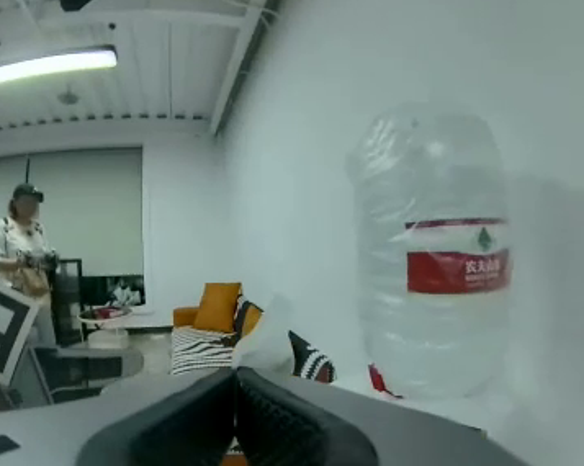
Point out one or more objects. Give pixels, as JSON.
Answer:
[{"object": "water bottle", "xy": [452, 267]}]

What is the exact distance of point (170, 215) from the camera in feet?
9.42

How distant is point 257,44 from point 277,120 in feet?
2.99

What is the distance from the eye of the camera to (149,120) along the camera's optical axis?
9.186 feet

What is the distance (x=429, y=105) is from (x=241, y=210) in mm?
2087

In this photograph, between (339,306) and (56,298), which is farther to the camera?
(56,298)

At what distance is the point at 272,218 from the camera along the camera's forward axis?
63.34 inches

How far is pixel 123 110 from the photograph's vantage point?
97.32 inches

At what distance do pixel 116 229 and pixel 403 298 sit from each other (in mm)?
3402

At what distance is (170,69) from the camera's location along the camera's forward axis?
1.99m

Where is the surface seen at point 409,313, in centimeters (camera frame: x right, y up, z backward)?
(17.4, -11.3, -34.3)

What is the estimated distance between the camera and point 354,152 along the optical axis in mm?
443

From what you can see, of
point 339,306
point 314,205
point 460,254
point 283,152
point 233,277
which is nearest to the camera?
point 460,254

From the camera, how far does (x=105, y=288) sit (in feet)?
8.53

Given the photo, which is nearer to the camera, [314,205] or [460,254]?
[460,254]

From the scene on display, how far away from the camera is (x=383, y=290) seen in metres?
0.38

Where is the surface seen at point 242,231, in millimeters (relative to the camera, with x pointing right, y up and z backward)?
(-458, 17, -2282)

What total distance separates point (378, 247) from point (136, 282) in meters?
3.28
